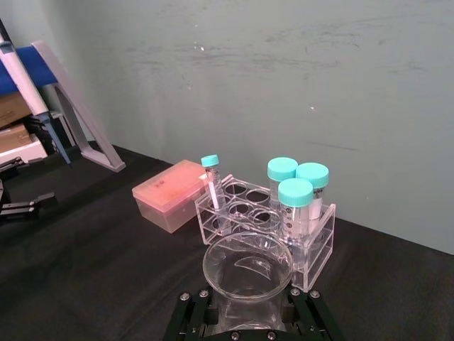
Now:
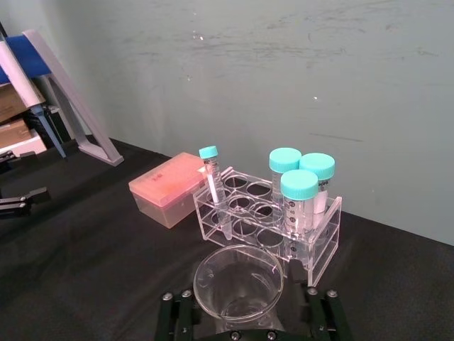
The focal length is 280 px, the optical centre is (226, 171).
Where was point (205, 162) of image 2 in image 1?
[206, 170]
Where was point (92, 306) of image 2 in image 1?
[97, 307]
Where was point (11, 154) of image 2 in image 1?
[20, 160]
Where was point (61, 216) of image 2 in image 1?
[65, 220]
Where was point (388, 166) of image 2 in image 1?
[382, 174]
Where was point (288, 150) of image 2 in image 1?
[285, 160]
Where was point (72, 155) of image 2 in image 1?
[75, 161]
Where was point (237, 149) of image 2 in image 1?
[236, 156]
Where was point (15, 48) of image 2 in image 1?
[24, 59]
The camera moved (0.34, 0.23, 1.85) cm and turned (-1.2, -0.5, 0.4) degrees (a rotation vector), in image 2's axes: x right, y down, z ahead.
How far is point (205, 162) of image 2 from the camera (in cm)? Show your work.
Same point in image 1: (206, 170)
Lens distortion: small
Without the rotation = (206, 170) rotated by (1.2, 0.5, -0.4) degrees = (208, 164)
Parallax in x = 208 - 205 = 3 px, too small to triangulate
Estimated depth ≈ 33.5 cm
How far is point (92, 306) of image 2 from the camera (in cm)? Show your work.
Same point in image 1: (97, 307)
Lens distortion: small
Without the rotation = (97, 307) rotated by (1.2, 0.5, -0.4) degrees = (102, 300)
Parallax in x = 102 - 92 = 10 px
Pixels from centre = 102 - 226 = -124 px
Depth = (focal length · move right - pixels from centre · move ahead) / parallax = (280 · 0.34 - (-124) · 1.85) / 10 = (95.2 - (-229.4)) / 10 = 324.6 / 10 = 32.5 cm
